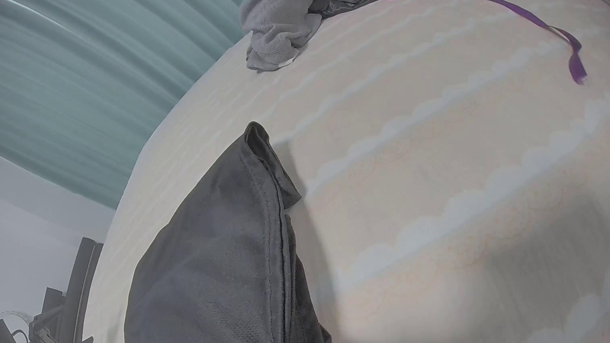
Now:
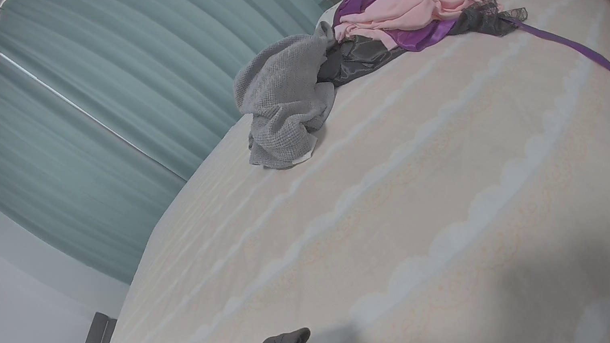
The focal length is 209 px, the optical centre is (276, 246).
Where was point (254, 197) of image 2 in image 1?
[247, 90]
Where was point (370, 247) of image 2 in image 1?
[313, 94]
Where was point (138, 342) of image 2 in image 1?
[137, 222]
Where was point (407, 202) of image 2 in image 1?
[337, 74]
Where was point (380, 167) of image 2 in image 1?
[330, 61]
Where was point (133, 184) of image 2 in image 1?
[124, 106]
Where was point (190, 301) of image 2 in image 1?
[190, 165]
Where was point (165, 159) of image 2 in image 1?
[159, 80]
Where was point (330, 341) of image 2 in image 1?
[284, 136]
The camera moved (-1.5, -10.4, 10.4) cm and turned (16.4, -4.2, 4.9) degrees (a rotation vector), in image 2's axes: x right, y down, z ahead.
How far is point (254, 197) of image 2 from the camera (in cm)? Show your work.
Same point in image 1: (247, 90)
Lens distortion: too large to triangulate
Depth by eye ≈ 27.7 cm
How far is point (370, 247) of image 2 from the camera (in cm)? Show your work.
Same point in image 1: (313, 94)
Lens distortion: too large to triangulate
Depth by eye ≈ 11.9 cm
